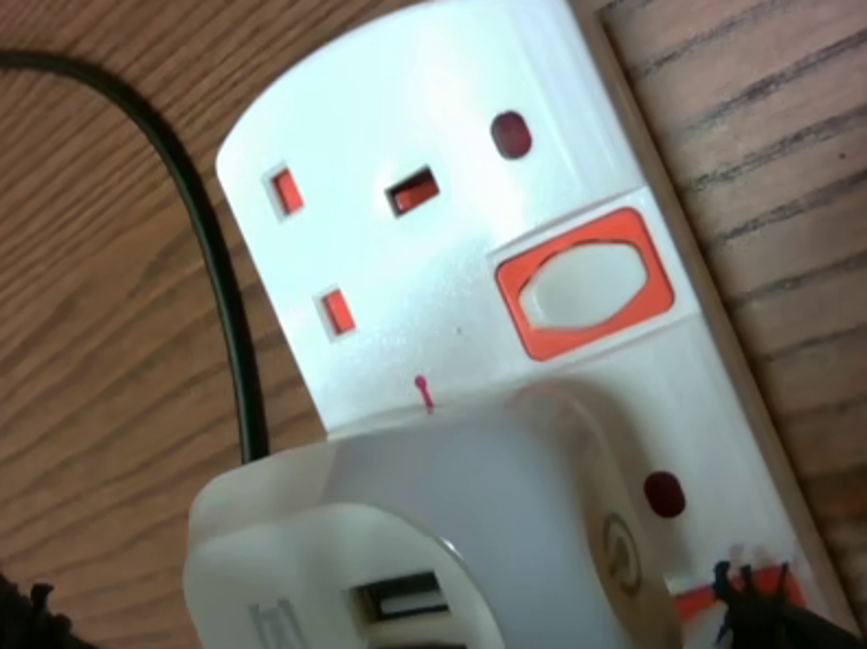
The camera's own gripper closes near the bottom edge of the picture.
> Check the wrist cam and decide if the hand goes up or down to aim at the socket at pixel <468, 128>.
up
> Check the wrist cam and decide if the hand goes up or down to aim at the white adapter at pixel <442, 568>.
up
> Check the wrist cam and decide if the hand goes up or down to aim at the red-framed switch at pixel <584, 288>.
up
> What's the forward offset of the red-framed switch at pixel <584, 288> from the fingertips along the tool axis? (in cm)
about 2.4 cm
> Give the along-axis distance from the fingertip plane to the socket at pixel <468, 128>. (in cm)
about 3.5 cm
